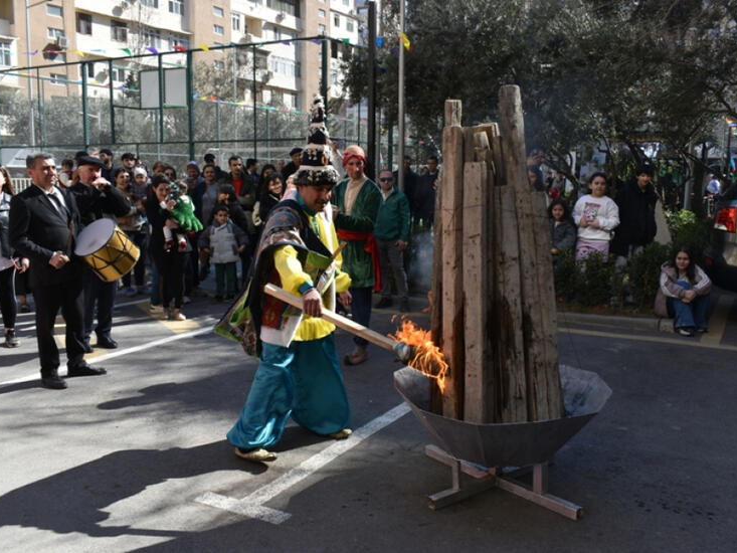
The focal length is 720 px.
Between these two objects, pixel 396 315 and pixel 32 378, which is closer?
pixel 32 378

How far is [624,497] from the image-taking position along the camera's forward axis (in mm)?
4145

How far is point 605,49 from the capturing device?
46.1 ft

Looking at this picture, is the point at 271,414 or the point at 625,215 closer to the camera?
the point at 271,414

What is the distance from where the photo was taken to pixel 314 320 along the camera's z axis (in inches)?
190

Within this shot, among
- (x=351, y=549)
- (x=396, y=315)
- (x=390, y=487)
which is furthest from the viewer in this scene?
(x=396, y=315)

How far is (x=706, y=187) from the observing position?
25.9 metres

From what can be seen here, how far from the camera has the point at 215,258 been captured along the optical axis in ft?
34.2

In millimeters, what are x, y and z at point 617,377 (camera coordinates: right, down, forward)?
(2269, 919, 6528)

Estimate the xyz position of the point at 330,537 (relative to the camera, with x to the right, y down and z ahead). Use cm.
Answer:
(-20, 135, 371)

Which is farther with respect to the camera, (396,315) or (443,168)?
(396,315)

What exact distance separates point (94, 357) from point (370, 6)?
7.12 m

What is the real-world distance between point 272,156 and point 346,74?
601 cm

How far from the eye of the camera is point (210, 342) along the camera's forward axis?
805 cm

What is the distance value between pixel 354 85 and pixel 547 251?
1599 centimetres

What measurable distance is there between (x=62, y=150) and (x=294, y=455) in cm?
1918

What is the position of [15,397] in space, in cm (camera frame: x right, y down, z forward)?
(-299, 103, 611)

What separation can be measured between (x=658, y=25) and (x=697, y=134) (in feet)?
20.3

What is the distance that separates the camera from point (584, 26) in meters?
15.2

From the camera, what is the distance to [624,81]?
13.9 meters

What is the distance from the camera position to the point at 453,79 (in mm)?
16053

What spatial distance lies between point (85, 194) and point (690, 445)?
6.00 metres

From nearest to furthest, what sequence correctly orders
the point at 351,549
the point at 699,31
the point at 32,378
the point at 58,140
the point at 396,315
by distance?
1. the point at 351,549
2. the point at 32,378
3. the point at 396,315
4. the point at 699,31
5. the point at 58,140
